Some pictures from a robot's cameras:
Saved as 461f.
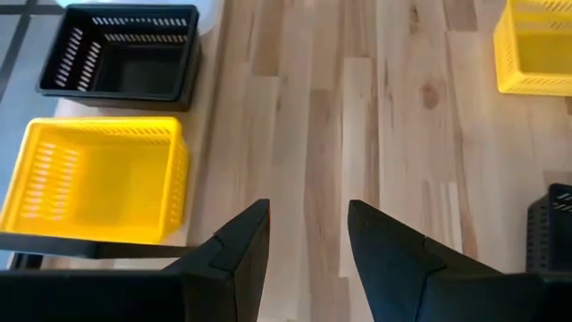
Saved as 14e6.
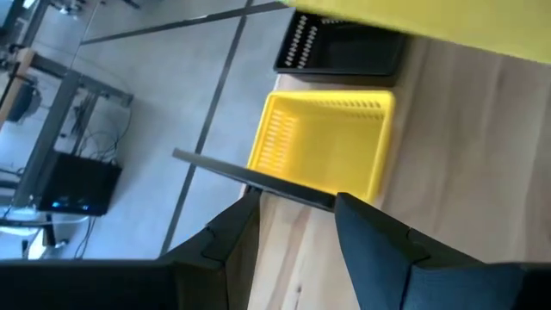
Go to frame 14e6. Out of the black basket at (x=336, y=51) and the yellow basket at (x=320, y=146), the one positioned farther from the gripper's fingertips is the black basket.
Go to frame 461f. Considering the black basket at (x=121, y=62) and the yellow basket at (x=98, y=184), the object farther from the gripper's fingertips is the black basket.
